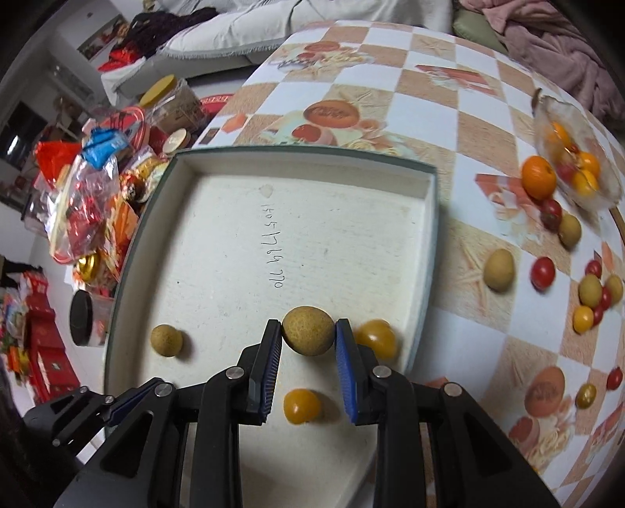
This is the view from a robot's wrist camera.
Query: Of pixel [297, 170] and pixel [411, 165], which is a longer way from the camera?
Result: pixel [297, 170]
Query: Pixel [339, 285] is how far from the camera in centimetres? Number only.
Result: 14.5
Query: Tell me which of pixel [210, 128] and pixel [345, 106] sits nearer to the lens.
Result: pixel [345, 106]
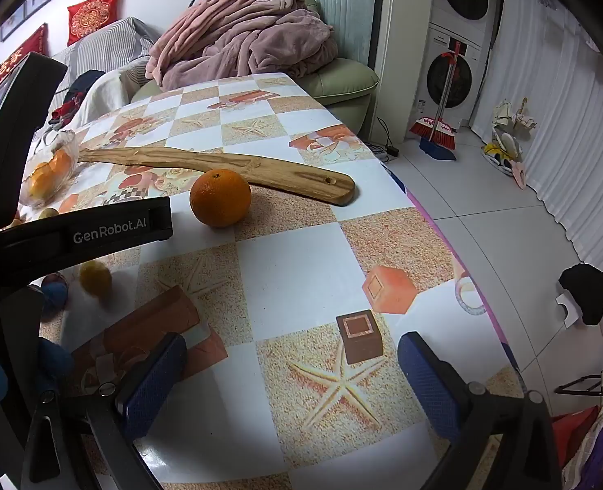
Query: Of pixel [422, 401] and pixel [416, 171], which is a longer way from the camera?
Result: pixel [416, 171]
Query: Pixel [381, 109] is how far from the camera in centimetres? Number only.
Result: 120.9
Query: Tell me which of pixel [271, 263] and pixel [183, 61] sits nearer to the lens.
Result: pixel [271, 263]
